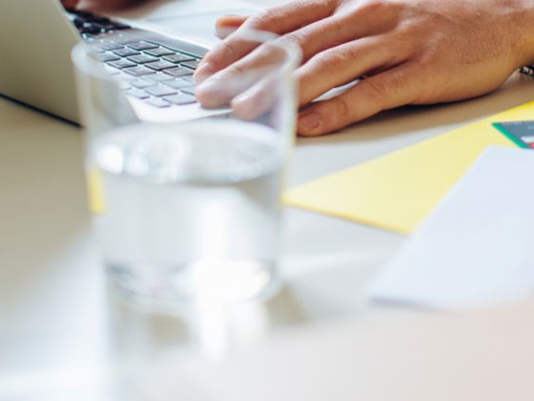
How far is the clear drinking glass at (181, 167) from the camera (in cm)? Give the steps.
Endpoints: (157, 32), (157, 310)
Real size: about 10.9 cm
Size in the image = 310 - 32 = 278 px
Focal length: about 1190 px
Depth = focal length * real size / size in the image = 1190 * 10.9 / 278 = 46.7 cm
